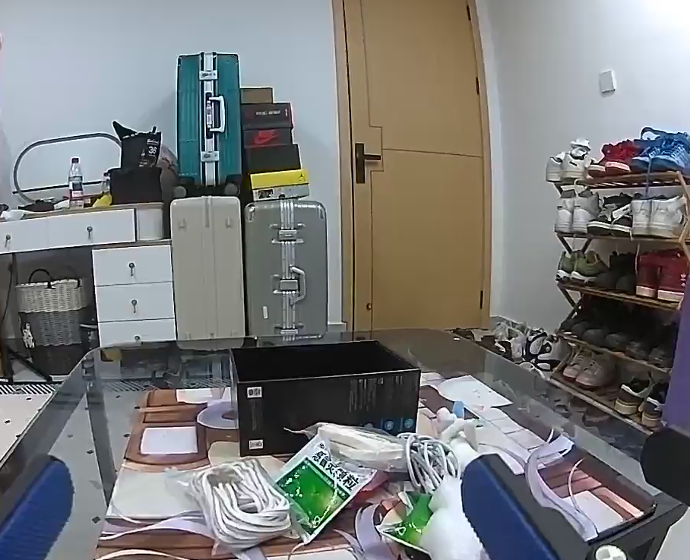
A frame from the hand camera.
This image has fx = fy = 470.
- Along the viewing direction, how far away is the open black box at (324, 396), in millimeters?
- 411 mm
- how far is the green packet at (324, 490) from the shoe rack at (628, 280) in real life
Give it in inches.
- 64.4 in
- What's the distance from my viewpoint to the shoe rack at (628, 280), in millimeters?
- 1518 mm
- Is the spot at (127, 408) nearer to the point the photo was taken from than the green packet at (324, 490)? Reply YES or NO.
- NO
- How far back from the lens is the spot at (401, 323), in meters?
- 2.676 m
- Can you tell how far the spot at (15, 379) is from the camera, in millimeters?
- 1706 mm
